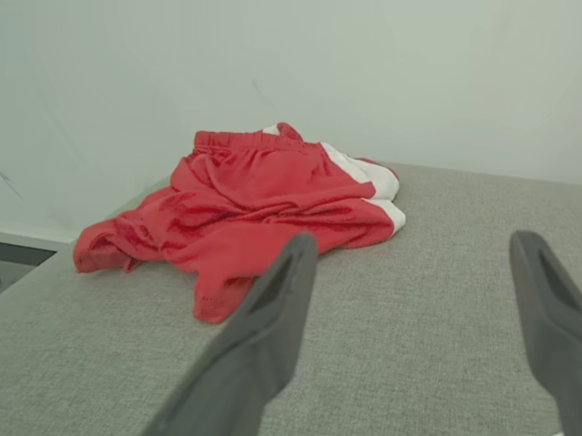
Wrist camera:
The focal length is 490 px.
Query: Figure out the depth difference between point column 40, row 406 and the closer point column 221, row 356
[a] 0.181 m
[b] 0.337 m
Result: a
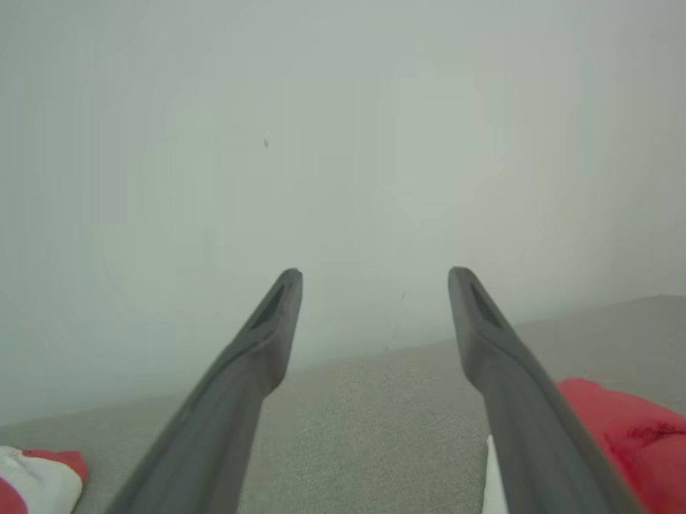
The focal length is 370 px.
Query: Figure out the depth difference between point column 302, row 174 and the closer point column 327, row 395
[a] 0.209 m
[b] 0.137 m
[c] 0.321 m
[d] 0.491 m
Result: b
